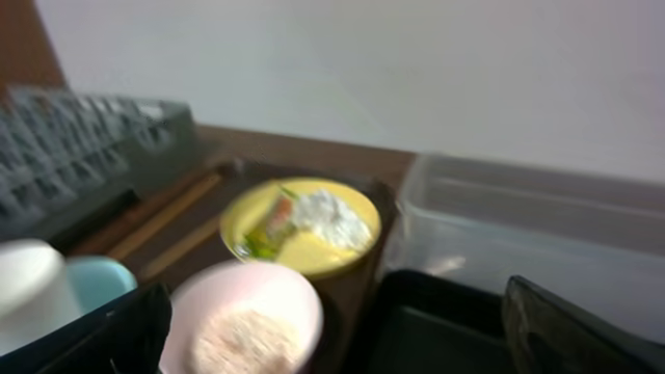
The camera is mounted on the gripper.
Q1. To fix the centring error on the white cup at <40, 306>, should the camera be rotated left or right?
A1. left

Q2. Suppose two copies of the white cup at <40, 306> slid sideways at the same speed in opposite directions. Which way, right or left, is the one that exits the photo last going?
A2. right

